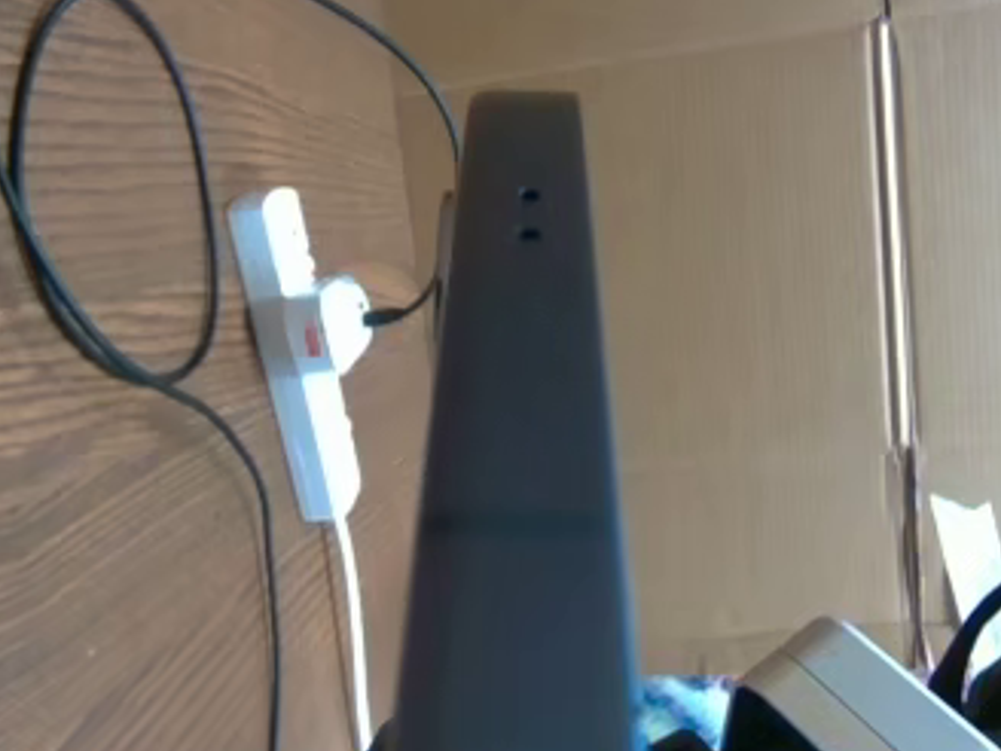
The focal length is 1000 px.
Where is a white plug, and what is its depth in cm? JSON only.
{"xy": [312, 337], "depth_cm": 57.1}
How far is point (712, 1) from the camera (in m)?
0.87
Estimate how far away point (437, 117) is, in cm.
94.7
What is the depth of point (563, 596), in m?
0.07
